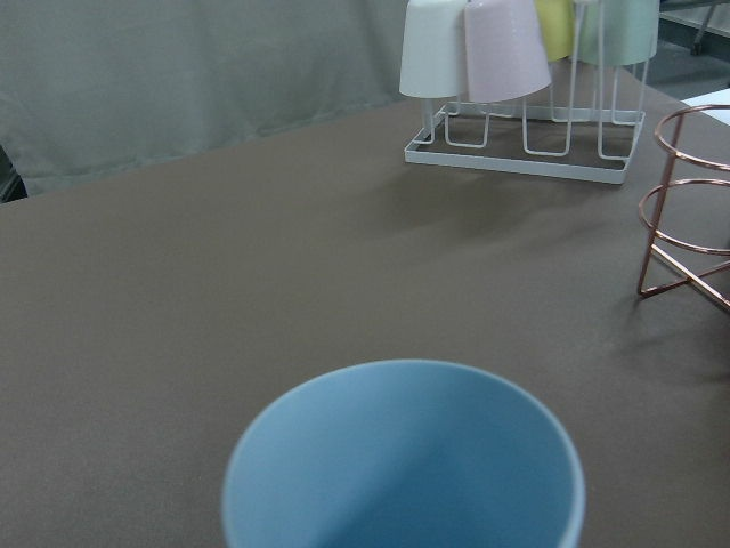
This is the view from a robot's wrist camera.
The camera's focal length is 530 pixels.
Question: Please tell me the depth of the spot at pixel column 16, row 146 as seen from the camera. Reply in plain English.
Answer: The camera is separated from the spot at pixel column 16, row 146 by 34.3 inches.

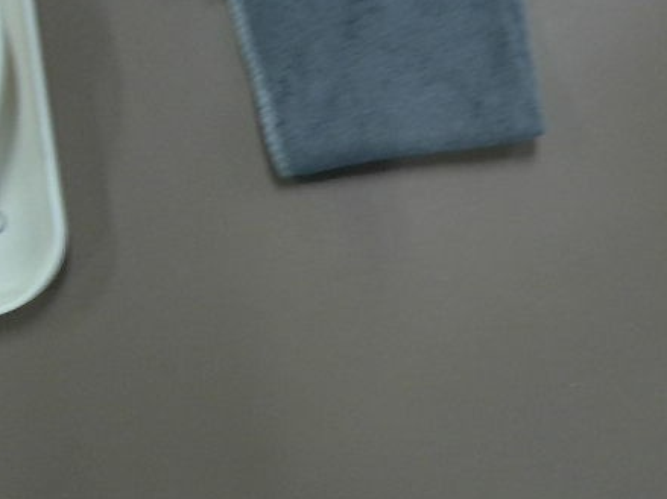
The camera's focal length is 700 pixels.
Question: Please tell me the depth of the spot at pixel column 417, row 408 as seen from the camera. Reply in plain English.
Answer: The camera is separated from the spot at pixel column 417, row 408 by 12.2 inches.

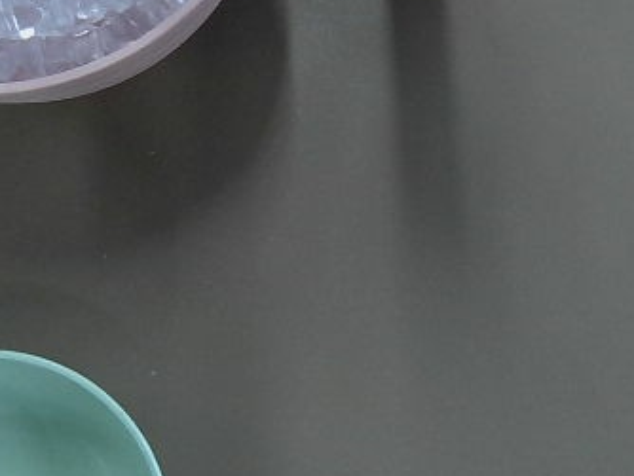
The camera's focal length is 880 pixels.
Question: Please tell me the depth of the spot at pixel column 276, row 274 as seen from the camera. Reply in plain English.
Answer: The camera is separated from the spot at pixel column 276, row 274 by 14.7 inches.

